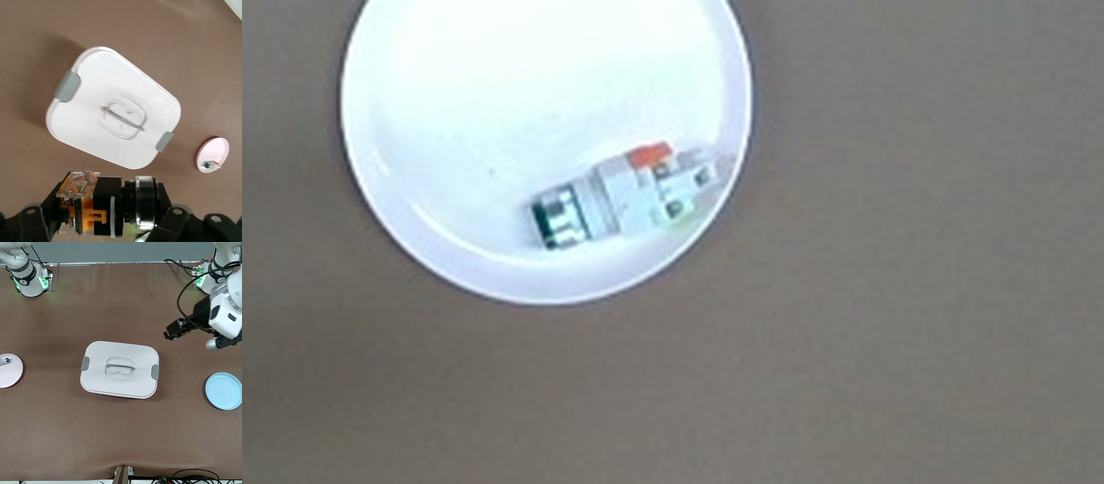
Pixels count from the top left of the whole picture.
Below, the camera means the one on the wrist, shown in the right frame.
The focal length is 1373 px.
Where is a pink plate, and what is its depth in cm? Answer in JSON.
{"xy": [550, 79], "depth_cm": 62.8}
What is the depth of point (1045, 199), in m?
0.64
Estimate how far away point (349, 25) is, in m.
0.63
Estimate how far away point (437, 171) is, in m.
0.63
